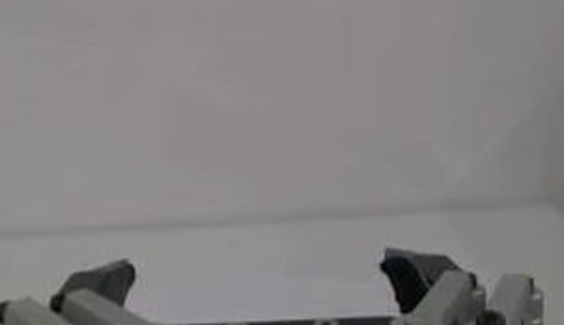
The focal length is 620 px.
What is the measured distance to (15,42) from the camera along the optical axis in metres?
0.531

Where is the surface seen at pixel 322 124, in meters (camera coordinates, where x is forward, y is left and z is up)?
(0.566, -0.035, 0.035)

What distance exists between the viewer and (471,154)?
58.0cm

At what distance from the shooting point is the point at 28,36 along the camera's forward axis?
0.530 m

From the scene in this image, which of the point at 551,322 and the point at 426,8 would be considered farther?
the point at 426,8

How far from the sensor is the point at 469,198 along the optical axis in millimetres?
594

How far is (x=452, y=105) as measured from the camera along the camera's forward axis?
56.3 cm

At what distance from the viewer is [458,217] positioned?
0.577m

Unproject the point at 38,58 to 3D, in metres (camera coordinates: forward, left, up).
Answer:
(0.538, 0.222, 0.094)

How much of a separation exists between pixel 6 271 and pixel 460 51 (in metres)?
0.438

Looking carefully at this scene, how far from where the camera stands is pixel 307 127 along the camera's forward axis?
0.566 metres

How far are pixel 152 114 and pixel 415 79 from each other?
239 millimetres

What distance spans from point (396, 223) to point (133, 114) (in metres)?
0.260

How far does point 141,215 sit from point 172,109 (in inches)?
4.45

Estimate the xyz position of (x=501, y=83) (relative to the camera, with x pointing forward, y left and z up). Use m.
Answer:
(0.557, -0.192, 0.071)

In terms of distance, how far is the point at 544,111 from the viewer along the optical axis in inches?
22.32

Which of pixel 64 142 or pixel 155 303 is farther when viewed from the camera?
pixel 64 142

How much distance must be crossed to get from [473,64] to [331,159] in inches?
5.90

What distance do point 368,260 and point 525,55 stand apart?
0.228 metres

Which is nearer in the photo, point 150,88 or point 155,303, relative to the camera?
point 155,303

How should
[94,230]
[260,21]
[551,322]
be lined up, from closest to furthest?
[551,322] → [260,21] → [94,230]

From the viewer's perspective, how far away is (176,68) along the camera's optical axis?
54.3 cm

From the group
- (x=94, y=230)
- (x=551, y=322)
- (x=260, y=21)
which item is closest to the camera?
(x=551, y=322)
